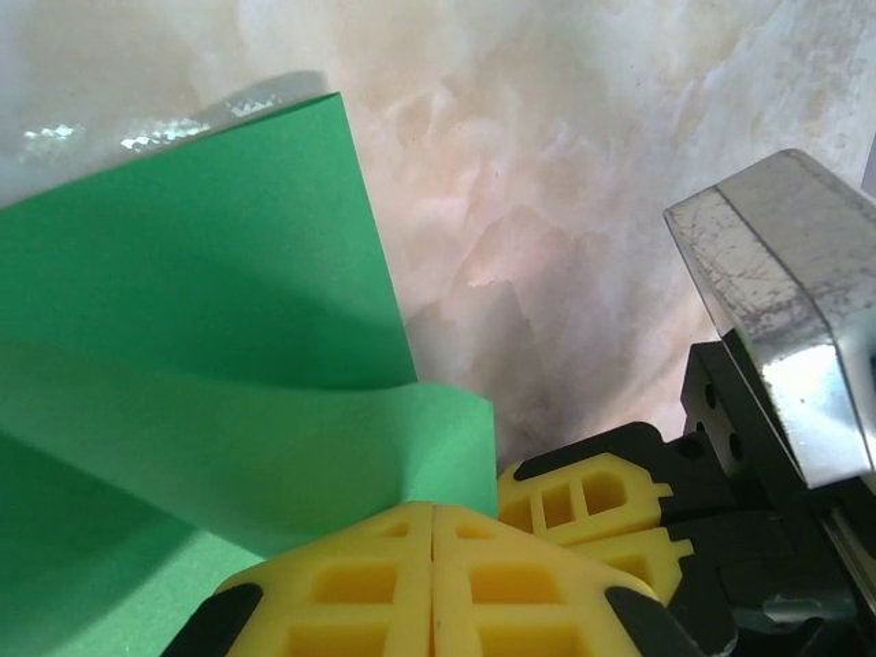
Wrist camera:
The sideways and vertical offset from the gripper's axis to the green sheet at 214,404 is three centimetres left and two centimetres up.
The green sheet at 214,404 appears at a camera distance of eight centimetres.
